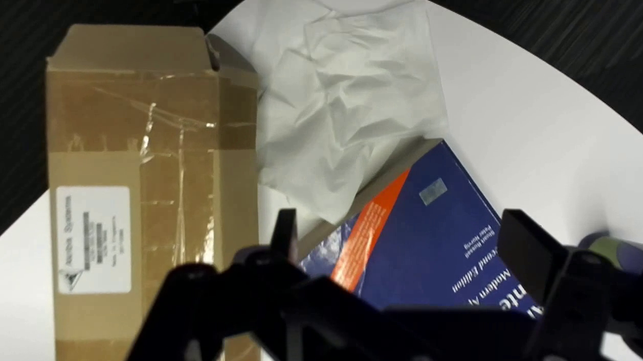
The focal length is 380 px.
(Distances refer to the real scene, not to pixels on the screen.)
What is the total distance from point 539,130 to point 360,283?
26.2 centimetres

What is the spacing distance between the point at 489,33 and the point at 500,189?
16.3 centimetres

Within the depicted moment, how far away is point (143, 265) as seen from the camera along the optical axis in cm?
27.1

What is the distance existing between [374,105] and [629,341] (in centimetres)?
27.8

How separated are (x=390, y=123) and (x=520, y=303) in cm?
21.5

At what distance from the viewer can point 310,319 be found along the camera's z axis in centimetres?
8.7

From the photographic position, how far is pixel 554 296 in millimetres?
90

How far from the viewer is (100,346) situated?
0.881 feet

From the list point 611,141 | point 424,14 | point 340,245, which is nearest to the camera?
point 340,245

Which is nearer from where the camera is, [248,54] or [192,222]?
[192,222]

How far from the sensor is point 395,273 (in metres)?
0.331

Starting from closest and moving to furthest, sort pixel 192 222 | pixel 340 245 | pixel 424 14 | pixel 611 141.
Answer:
pixel 192 222 < pixel 340 245 < pixel 424 14 < pixel 611 141

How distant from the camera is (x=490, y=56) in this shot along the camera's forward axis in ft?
1.272

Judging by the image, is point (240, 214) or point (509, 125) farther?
point (509, 125)

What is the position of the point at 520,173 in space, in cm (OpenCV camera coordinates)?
(21.7, -0.8, 40.5)

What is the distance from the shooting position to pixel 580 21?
1.350 meters

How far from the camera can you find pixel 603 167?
42.4cm

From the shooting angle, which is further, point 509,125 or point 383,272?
point 509,125

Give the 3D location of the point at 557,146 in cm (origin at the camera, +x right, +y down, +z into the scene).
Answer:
(26.1, -3.8, 41.1)

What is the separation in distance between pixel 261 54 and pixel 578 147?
358mm

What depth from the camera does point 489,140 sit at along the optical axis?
15.56 inches

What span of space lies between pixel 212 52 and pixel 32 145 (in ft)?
3.151

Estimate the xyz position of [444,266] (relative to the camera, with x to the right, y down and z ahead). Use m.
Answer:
(0.112, 0.078, 0.340)
